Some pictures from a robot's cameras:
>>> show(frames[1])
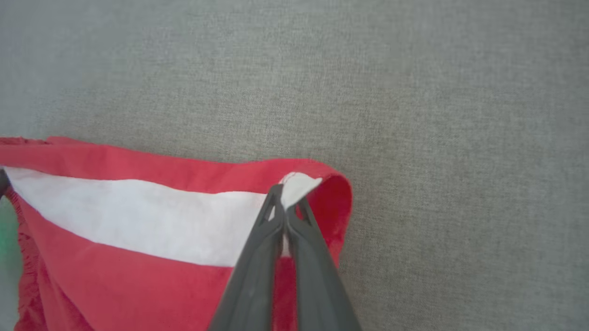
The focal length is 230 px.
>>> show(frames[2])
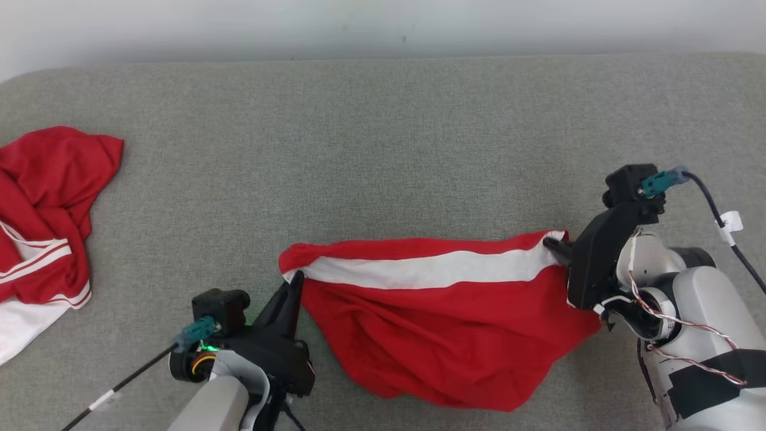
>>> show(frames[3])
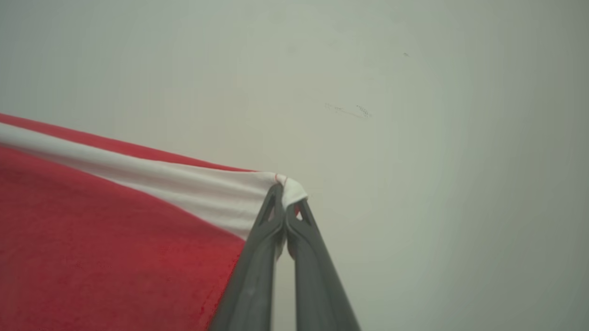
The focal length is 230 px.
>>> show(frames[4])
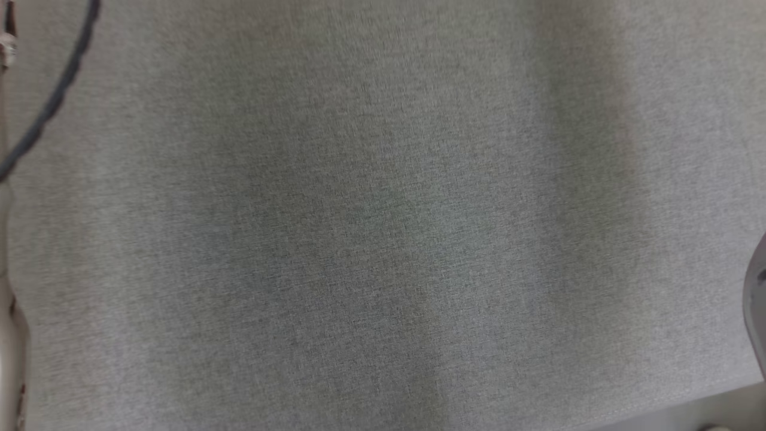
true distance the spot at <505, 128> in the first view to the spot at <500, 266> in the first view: 7.5 centimeters
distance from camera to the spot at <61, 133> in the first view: 20.1 centimeters
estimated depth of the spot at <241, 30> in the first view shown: 17.9 centimeters
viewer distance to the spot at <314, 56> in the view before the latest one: 40.0 centimeters
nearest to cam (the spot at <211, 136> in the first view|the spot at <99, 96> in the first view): The spot at <211, 136> in the first view
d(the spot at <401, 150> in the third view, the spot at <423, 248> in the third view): 18.0 centimeters
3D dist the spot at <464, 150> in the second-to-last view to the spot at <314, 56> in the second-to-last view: 30.0 centimeters
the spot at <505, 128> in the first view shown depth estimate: 12.4 centimeters
